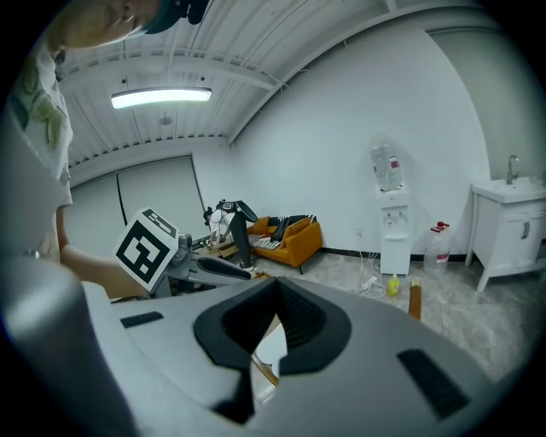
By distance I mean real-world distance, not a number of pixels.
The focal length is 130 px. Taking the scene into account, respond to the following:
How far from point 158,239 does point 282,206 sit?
2296 millimetres

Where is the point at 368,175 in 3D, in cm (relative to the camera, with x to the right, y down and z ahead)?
(100.6, -44.1, 118.8)

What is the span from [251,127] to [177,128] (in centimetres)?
153.2

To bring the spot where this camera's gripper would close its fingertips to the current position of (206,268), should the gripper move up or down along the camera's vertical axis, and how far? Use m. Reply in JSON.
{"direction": "down", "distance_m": 0.036}

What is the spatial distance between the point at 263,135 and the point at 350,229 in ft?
7.200

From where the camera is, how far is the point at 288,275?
163.7cm

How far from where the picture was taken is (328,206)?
1.691 m

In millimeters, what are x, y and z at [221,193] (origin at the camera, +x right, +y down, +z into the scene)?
(-1319, -548, 2937)

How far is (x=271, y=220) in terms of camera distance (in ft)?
8.666

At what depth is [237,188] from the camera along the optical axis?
318.8 cm

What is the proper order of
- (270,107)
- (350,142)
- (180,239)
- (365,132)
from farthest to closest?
(270,107), (350,142), (365,132), (180,239)

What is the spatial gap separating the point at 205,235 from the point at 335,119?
326.4 cm

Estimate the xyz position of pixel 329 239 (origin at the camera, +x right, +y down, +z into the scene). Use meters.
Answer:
(0.802, 0.351, 1.832)

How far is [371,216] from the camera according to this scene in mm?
1286

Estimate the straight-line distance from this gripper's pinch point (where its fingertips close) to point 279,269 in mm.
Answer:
1887

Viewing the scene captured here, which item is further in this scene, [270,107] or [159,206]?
[159,206]

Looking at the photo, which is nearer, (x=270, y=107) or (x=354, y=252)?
(x=354, y=252)

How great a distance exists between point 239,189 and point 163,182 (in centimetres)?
181.6

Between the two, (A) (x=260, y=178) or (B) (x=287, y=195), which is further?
(A) (x=260, y=178)

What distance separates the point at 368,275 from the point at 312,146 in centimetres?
172.7

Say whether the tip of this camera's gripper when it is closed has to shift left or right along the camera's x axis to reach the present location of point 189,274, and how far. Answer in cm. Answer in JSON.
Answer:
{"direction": "left", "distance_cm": 10.7}

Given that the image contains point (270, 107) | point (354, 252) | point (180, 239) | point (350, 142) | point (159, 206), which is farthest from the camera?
point (159, 206)

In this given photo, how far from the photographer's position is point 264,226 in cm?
260.4

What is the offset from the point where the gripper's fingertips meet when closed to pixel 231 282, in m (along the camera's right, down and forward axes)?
(-0.053, 0.037, 0.052)

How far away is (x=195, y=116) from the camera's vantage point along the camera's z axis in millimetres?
1829

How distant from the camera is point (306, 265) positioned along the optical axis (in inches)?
69.69

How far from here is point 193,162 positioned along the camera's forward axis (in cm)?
259.5
